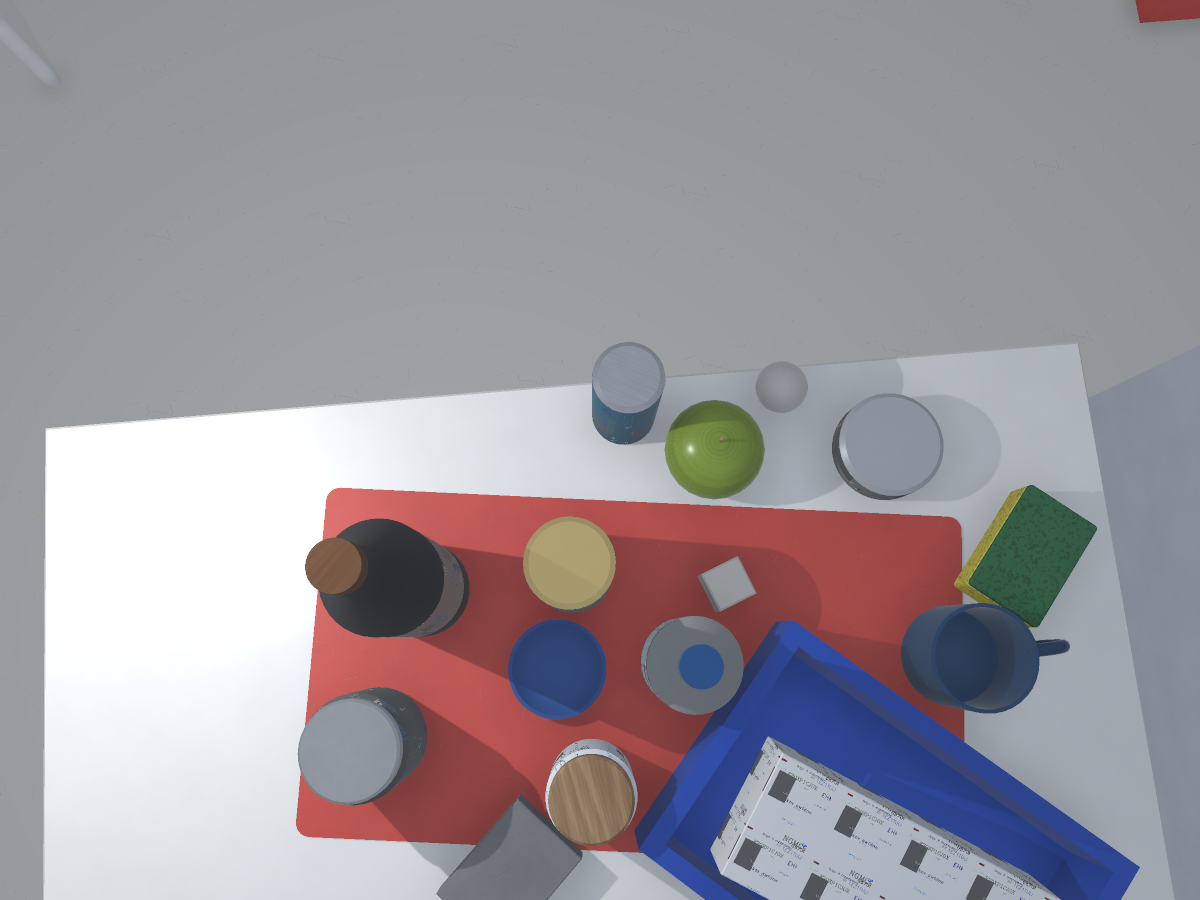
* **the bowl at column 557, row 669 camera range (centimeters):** 83.4
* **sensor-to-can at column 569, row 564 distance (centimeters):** 73.2
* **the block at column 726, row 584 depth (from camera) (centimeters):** 81.9
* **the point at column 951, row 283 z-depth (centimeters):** 187.5
